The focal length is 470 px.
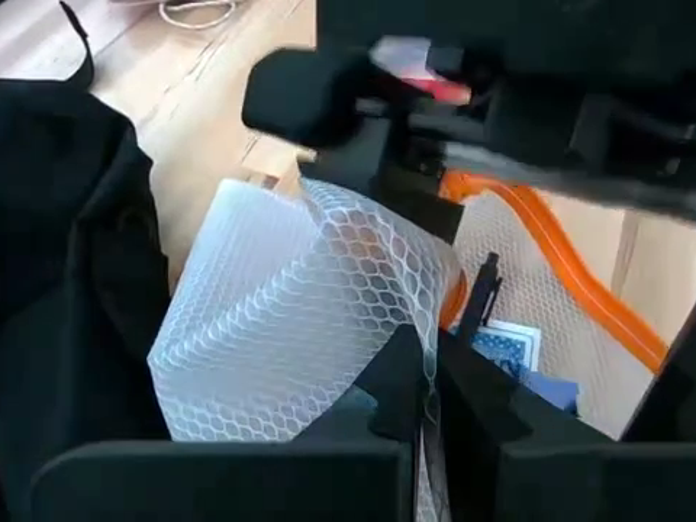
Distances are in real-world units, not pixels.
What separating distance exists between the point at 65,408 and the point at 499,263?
0.23 meters

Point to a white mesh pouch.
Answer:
[300, 313]

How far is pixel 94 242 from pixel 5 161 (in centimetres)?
7.8

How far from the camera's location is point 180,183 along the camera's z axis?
337 mm

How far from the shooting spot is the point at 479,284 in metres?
0.27

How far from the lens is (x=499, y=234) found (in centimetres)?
29.1

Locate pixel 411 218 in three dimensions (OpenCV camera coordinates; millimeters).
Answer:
(18, -12, 133)

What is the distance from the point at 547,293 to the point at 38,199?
28.5 centimetres

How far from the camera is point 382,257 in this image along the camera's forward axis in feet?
0.38

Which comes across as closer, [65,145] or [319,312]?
[319,312]

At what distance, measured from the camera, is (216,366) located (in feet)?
0.42

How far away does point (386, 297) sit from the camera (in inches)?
4.67

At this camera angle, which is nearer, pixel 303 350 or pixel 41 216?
pixel 303 350

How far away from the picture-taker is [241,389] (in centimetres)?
12.9

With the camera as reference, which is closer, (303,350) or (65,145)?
(303,350)

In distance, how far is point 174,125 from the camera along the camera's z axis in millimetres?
368

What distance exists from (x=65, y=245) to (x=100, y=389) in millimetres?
94

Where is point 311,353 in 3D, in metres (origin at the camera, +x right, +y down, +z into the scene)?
(-0.009, 0.024, 0.124)
